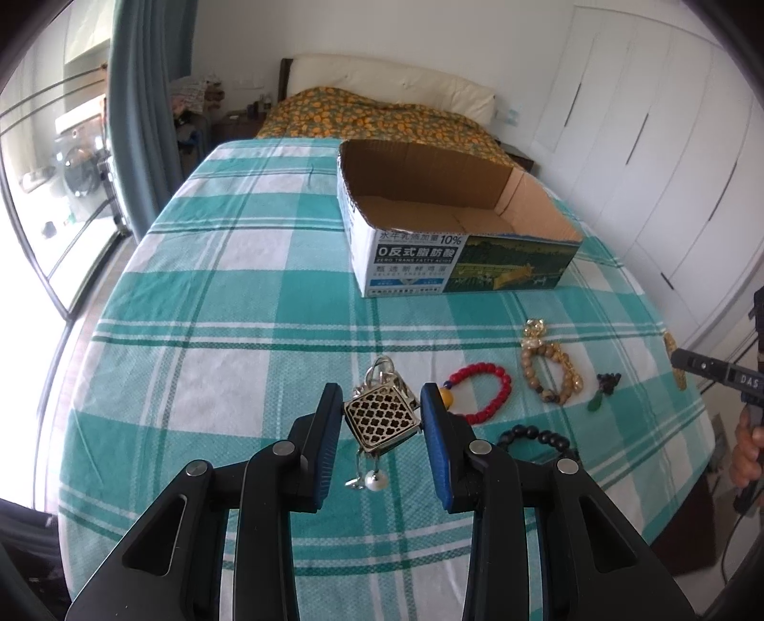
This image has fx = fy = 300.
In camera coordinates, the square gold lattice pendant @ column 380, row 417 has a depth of 11 centimetres.
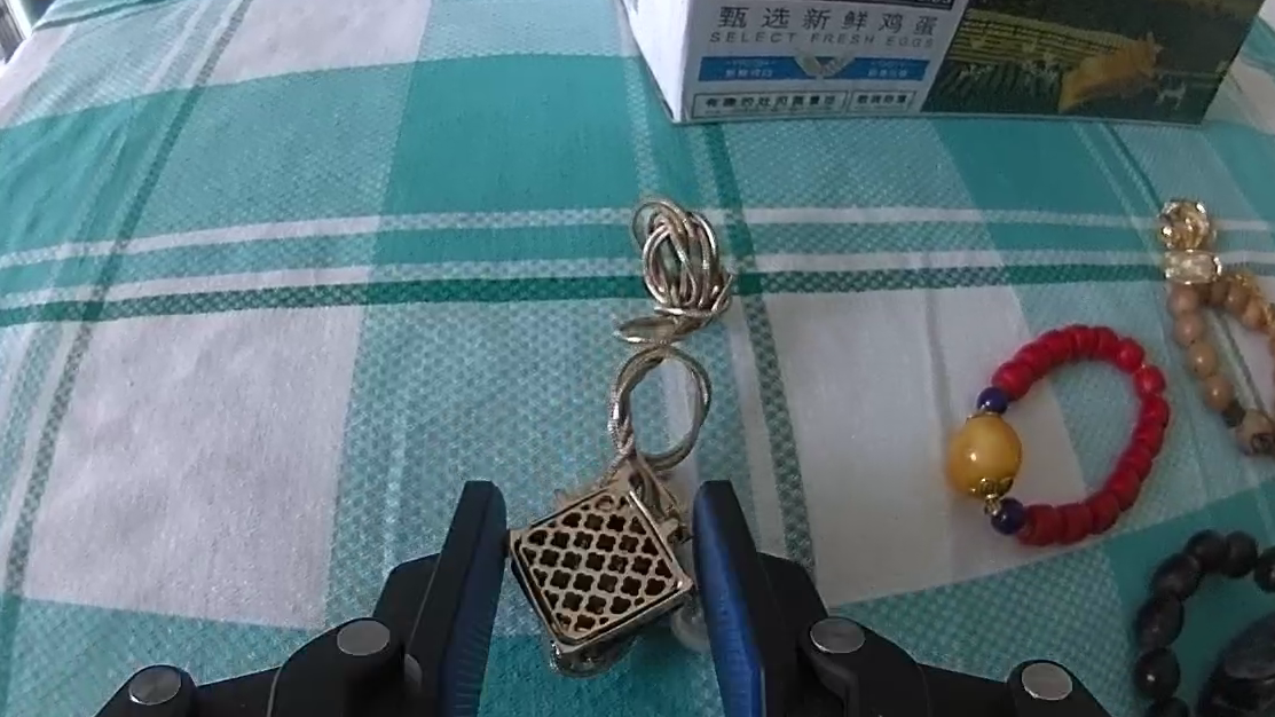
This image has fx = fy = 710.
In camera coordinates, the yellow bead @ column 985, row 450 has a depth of 13 centimetres.
